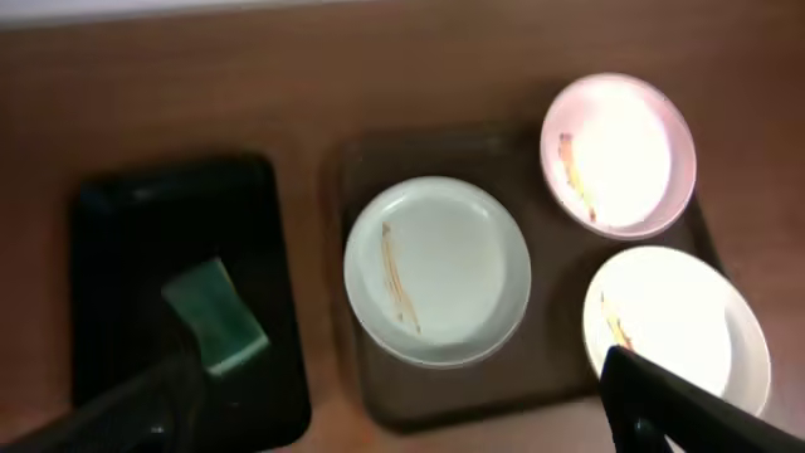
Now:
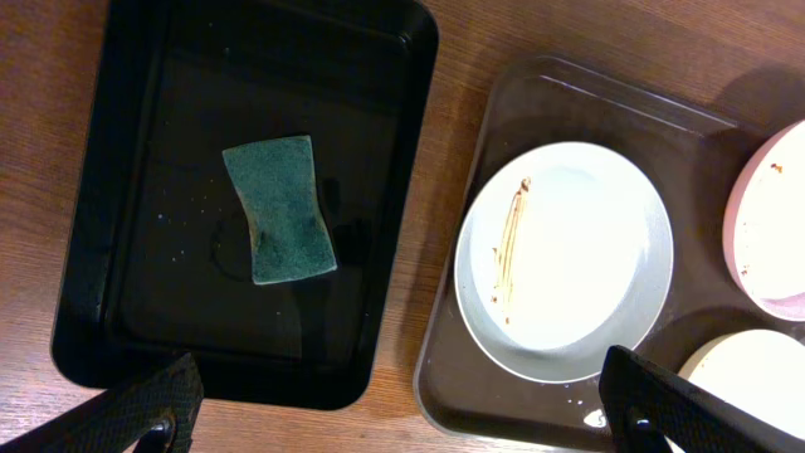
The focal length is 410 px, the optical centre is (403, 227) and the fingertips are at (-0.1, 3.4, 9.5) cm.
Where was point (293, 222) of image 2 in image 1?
[222, 319]
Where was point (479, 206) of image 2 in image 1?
[354, 256]
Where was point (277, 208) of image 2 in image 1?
[208, 312]
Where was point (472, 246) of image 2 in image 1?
[366, 286]
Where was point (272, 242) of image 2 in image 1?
[212, 338]
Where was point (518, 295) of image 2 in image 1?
[419, 305]
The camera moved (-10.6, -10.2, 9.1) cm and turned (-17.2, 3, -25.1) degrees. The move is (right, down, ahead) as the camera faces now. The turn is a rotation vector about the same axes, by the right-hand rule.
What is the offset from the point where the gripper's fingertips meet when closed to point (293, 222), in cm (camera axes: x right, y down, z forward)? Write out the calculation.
Same point in image 1: (222, 319)
Lens distortion: small
Corrected for the turn = (222, 319) rotated by (17.2, -3, 25.1) degrees = (199, 106)
Parallax in y = 106 - 222 = -116 px
Pixels from centre = 106 - 227 = -121 px
Depth = (focal length * move down - pixels from centre * move ahead) / parallax = (410 * (-10.2) - (-121) * 9.1) / (-116) = (-4182 - (-1101.1)) / (-116) = -3080.9 / (-116) = 26.6 cm
Right of the camera = (x - centre x) * depth / focal length = (293 - 403) * 26.6 / 410 = -7.1 cm
Down from the camera = (y - centre y) * depth / focal length = (222 - 227) * 26.6 / 410 = -0.3 cm
From the fingertips = (right, down, depth) - fingertips = (-7.1, -0.3, 26.6) - (-0.1, 3.4, 9.5) = (-7.0, -3.7, 17.1) cm
Is that point where the fingertips would close? no
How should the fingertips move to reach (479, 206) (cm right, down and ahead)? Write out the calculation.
Same point in image 1: (354, 256)
Lens distortion: small
Corrected for the turn = (354, 256) rotated by (17.2, -3, 25.1) degrees = (350, 105)
Parallax in x = 350 - 479 = -129 px
Pixels from centre = 350 - 403 = -53 px
Depth = (focal length * move right - pixels from centre * move ahead) / parallax = (410 * (-10.6) - (-53) * 9.1) / (-129) = (-4346 - (-482.3)) / (-129) = -3863.7 / (-129) = 30.0 cm
Right of the camera = (x - centre x) * depth / focal length = (479 - 403) * 30.0 / 410 = 5.6 cm
Down from the camera = (y - centre y) * depth / focal length = (206 - 227) * 30.0 / 410 = -1.5 cm
From the fingertips = (right, down, depth) - fingertips = (5.6, -1.5, 30.0) - (-0.1, 3.4, 9.5) = (5.7, -4.9, 20.5) cm
Is that point where the fingertips would close? no
